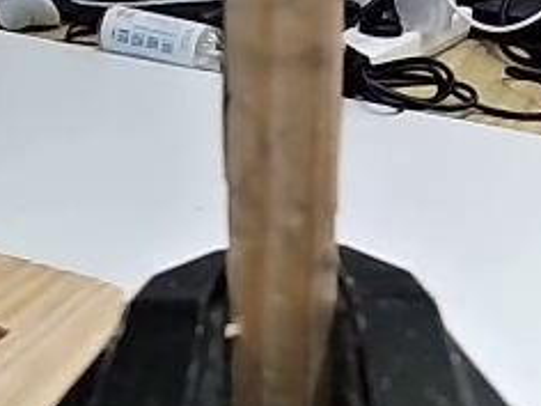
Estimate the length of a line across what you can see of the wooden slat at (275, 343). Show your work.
Physical span ≈ 1.1 cm
Endpoints: (235, 342), (326, 345)
Apparent span = √((326 − 235)² + (345 − 342)²) = 91 px
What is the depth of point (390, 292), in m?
0.08
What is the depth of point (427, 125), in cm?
44.0
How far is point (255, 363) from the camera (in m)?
0.08
